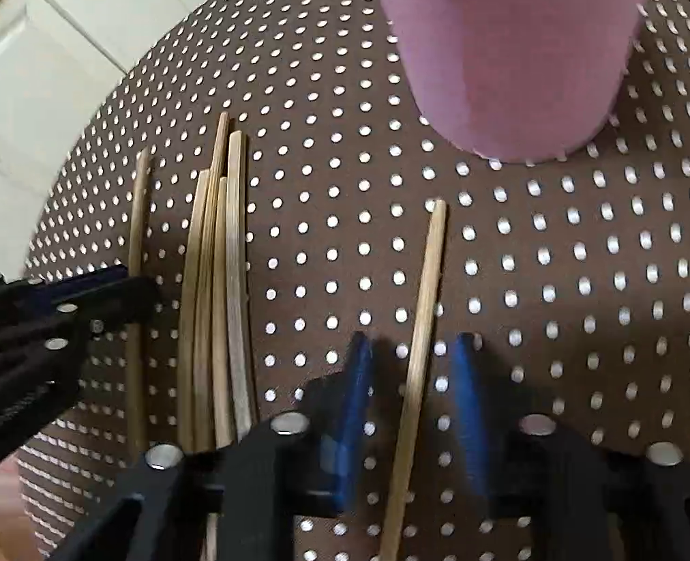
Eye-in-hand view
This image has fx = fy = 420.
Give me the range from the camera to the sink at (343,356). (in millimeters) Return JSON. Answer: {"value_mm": null}
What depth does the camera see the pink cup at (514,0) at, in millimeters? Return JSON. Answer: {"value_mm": 66}
